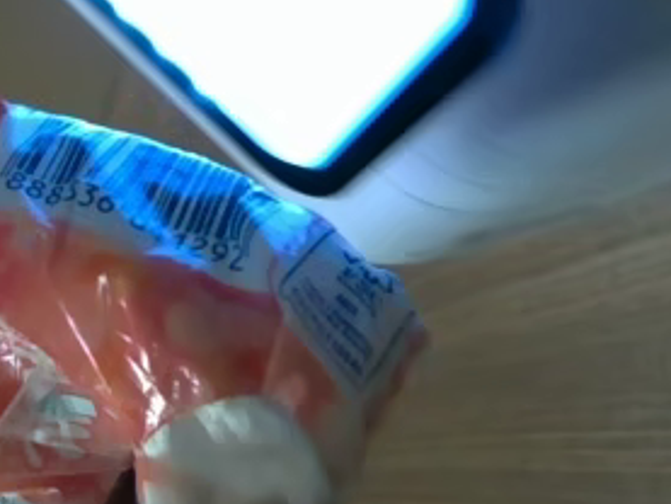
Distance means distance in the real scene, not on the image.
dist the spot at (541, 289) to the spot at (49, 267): 15 cm
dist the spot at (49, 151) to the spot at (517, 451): 19 cm
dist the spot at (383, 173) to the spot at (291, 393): 6 cm
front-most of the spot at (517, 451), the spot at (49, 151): the spot at (49, 151)
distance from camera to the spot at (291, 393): 7 cm
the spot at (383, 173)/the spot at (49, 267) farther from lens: the spot at (383, 173)
